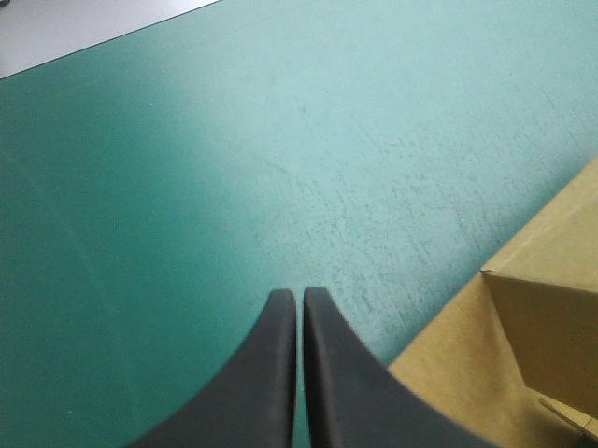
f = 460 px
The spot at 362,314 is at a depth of 41 centimeters.
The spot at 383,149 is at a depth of 47 centimeters.
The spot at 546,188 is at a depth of 45 centimeters.
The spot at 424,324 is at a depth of 41 centimeters.
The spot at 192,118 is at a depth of 50 centimeters.
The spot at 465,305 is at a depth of 39 centimeters.
